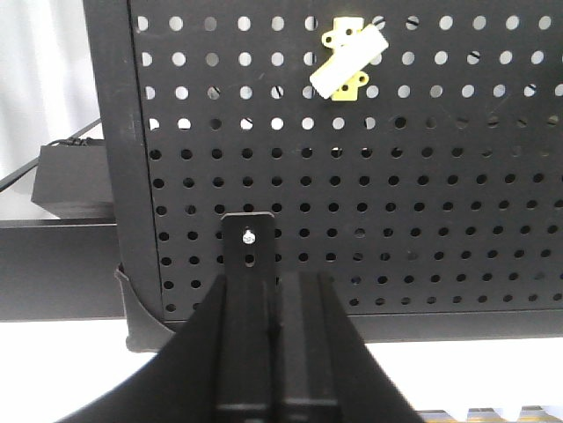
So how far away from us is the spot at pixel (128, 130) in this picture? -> around 22.1 cm
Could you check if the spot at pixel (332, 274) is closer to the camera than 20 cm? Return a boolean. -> false
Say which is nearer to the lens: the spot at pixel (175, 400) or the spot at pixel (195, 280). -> the spot at pixel (175, 400)
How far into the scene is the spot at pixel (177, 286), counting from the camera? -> around 25.6 cm
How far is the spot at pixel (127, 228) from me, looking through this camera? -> around 24.1 cm
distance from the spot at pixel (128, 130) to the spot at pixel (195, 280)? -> around 9.6 cm
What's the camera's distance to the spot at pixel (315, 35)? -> around 20.6 cm
